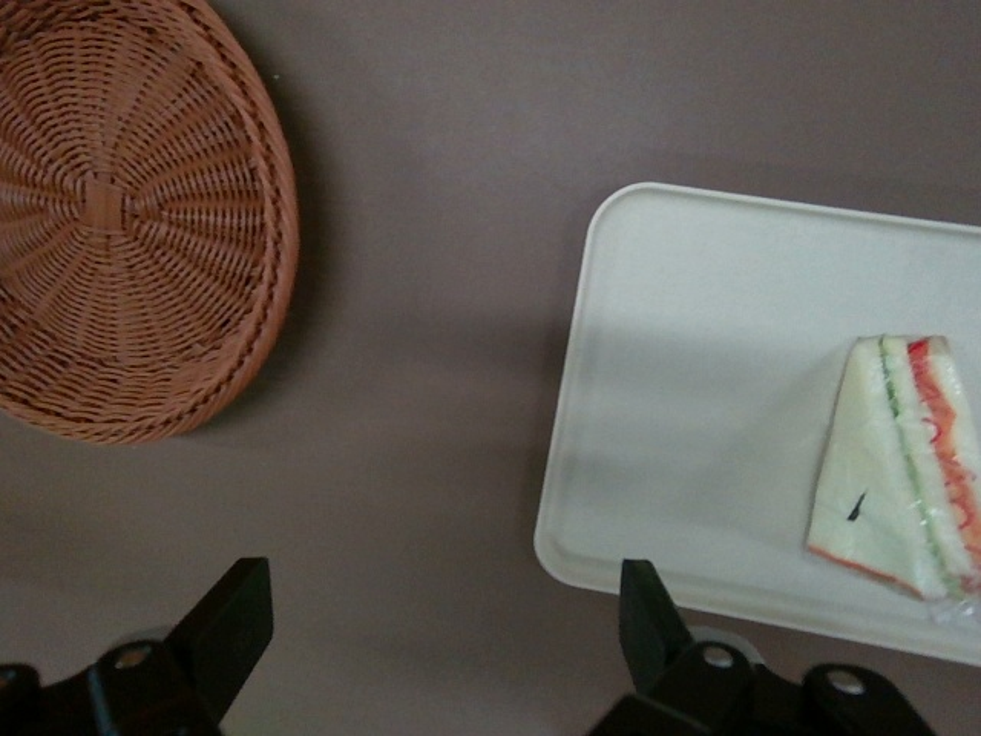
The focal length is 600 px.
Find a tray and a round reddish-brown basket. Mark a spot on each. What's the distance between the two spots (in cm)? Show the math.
Tray: at (724, 305), depth ≈ 35.3 cm
Round reddish-brown basket: at (147, 190), depth ≈ 37.3 cm
Difference in the image plane ≈ 36.4 cm
Depth difference = 37.3 − 35.3 = 2.0 cm
Distance = √(difference in the image plane² + depth difference²) = √(36.4² + 2.0²) = 36.5 cm
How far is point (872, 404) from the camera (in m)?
0.347
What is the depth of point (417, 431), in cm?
40.3
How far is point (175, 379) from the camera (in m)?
0.393
